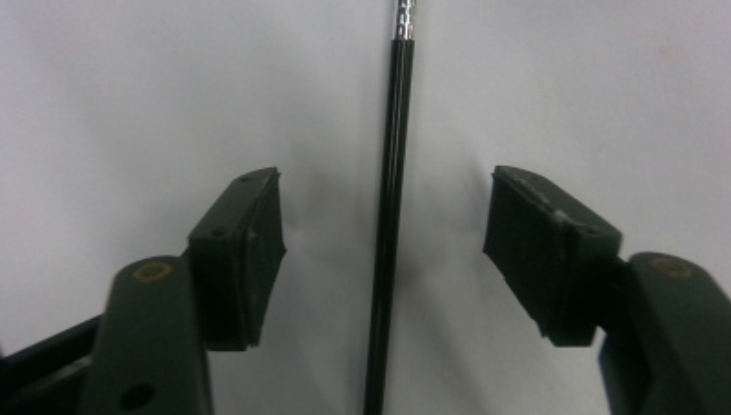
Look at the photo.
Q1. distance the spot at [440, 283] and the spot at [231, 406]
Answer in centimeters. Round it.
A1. 8 cm

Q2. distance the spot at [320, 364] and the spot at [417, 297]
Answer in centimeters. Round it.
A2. 4 cm

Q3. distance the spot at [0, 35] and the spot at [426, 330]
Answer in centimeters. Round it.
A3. 14 cm

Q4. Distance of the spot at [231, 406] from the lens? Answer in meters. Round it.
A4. 0.12 m

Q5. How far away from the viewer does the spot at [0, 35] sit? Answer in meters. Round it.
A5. 0.10 m

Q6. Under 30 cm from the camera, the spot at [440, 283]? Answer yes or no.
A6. yes

